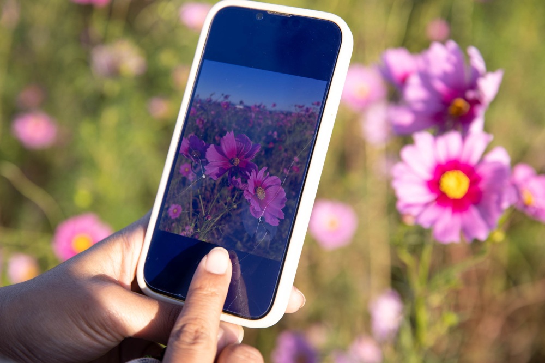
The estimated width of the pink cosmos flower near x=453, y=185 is 7.2 cm.
